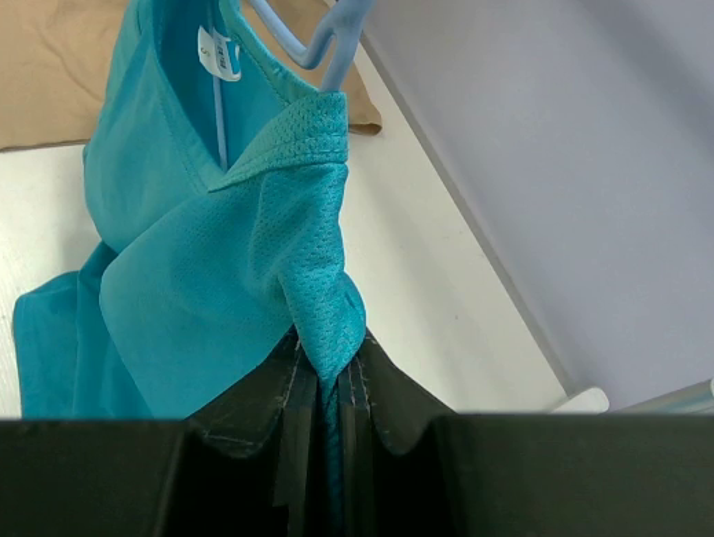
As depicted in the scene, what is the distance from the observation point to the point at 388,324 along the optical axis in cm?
56.6

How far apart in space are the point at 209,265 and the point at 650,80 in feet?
1.69

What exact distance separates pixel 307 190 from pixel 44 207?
43.7cm

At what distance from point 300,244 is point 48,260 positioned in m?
0.41

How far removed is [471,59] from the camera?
662 mm

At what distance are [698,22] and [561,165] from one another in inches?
7.03

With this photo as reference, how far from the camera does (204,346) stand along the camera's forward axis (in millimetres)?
171

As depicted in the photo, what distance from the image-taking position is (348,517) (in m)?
0.08

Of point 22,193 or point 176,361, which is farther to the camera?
point 22,193

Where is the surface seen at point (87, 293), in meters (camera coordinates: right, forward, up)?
(-0.214, 0.418, -0.020)

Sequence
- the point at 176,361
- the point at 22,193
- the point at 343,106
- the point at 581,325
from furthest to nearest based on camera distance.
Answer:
the point at 581,325 → the point at 22,193 → the point at 176,361 → the point at 343,106

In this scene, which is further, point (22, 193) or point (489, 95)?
point (489, 95)

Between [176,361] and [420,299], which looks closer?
[176,361]

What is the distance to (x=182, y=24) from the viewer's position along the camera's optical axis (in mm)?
217

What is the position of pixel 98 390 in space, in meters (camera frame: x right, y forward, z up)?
(-0.188, 0.385, -0.089)

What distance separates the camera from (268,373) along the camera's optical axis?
0.10 meters

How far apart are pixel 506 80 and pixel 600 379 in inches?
14.20

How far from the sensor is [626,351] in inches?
23.73

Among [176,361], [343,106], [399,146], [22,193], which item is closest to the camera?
[343,106]

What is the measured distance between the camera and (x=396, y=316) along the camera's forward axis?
1.886 ft

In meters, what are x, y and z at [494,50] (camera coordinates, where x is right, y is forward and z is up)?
(0.160, 0.633, 0.254)

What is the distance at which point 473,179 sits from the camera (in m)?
0.71

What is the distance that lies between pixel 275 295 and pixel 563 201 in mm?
559
